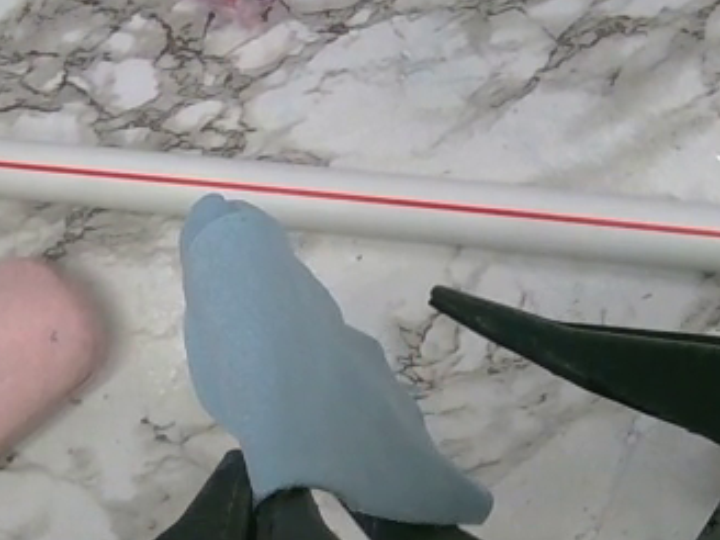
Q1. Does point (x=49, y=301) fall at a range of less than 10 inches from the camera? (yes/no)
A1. no

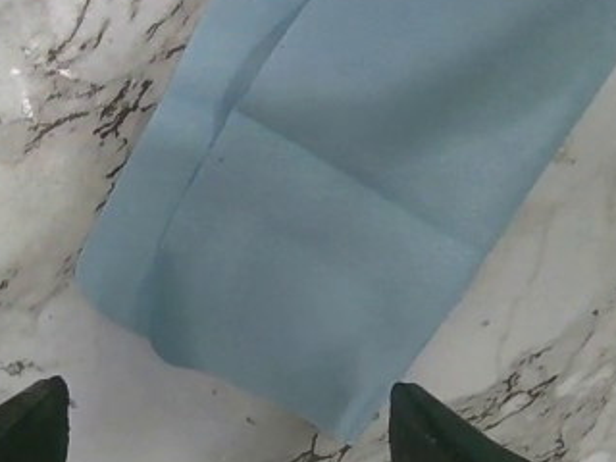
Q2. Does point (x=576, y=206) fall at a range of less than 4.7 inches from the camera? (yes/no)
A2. no

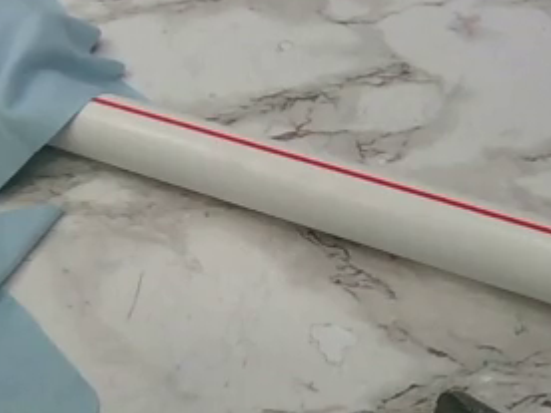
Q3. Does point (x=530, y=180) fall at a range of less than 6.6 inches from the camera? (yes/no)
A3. no

